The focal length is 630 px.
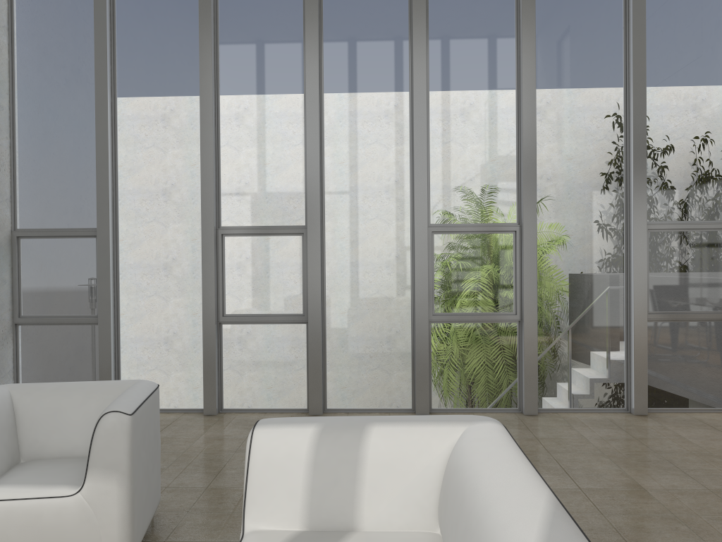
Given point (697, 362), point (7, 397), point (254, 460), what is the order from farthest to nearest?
1. point (697, 362)
2. point (7, 397)
3. point (254, 460)

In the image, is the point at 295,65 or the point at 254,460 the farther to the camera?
the point at 295,65

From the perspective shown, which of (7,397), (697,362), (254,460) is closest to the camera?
(254,460)

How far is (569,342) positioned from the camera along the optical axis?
5.38 m

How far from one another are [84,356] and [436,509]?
433cm

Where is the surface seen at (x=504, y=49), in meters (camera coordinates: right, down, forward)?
(1.23, -1.90, 5.37)

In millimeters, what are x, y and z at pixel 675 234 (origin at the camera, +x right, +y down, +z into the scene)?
(2678, -310, 5330)

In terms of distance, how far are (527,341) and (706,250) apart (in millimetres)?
1725

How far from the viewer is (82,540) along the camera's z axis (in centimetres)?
253

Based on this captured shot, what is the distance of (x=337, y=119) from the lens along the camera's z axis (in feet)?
17.8

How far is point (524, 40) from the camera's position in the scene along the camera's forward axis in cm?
525

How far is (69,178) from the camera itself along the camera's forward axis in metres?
5.53

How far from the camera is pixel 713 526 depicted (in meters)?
3.04

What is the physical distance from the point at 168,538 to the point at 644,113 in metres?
4.74

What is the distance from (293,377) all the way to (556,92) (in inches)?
132

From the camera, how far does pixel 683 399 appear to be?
534cm

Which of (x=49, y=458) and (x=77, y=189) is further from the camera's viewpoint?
(x=77, y=189)

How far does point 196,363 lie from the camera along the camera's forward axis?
18.0ft

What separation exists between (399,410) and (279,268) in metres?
1.62

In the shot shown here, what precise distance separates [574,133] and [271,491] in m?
4.29

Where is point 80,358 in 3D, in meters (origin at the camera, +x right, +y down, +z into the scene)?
(-2.49, 0.78, 5.54)

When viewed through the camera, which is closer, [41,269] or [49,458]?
[49,458]

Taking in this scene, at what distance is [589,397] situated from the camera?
5373 mm
